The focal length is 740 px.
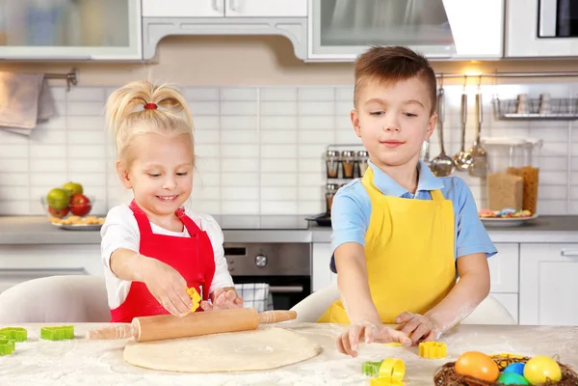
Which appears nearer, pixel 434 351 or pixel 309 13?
pixel 434 351

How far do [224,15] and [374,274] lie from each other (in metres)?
1.55

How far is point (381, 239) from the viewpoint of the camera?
4.60ft

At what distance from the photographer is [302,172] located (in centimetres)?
307

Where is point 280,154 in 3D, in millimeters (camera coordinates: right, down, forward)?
(-34, -157, 3072)

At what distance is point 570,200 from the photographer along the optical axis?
9.96 feet

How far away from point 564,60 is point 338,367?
2365 mm

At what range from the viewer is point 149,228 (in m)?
1.48

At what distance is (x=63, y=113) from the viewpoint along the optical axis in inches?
120

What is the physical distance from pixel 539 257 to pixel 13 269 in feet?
5.89

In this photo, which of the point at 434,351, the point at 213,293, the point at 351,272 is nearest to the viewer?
the point at 434,351

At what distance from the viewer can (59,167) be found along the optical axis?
3064 millimetres

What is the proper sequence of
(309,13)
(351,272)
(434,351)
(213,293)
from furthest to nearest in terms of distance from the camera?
(309,13), (213,293), (351,272), (434,351)

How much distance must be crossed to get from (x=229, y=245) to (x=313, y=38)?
0.81 meters

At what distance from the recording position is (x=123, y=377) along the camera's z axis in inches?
37.9

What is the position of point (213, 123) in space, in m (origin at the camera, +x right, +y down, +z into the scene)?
(-0.31, -0.29, 3.06)

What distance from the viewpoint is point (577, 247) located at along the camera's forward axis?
8.25 ft

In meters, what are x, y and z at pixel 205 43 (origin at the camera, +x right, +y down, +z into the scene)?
(-0.34, -0.61, 3.05)

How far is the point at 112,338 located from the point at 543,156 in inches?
91.6

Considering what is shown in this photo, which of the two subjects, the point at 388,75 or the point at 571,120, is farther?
the point at 571,120

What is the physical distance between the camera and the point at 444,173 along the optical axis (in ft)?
9.69

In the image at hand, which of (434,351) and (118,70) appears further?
(118,70)

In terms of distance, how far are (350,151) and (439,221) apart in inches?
60.2
